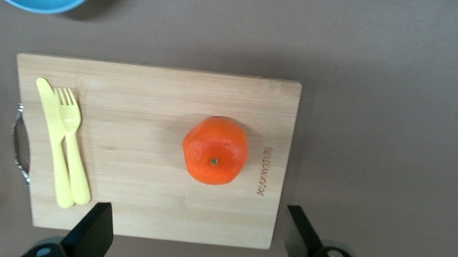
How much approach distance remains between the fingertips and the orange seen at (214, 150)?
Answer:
0.144 meters
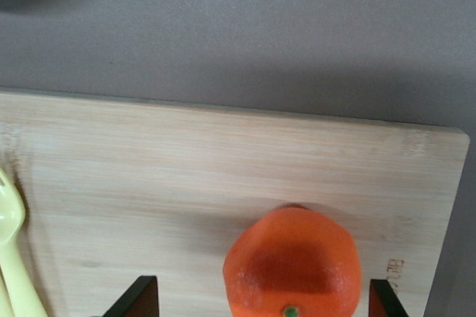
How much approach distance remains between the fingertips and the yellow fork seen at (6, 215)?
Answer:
0.051 meters
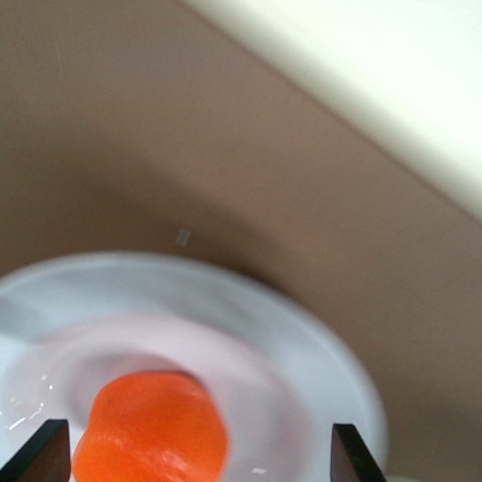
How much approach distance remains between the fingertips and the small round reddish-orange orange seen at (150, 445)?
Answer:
0.026 meters
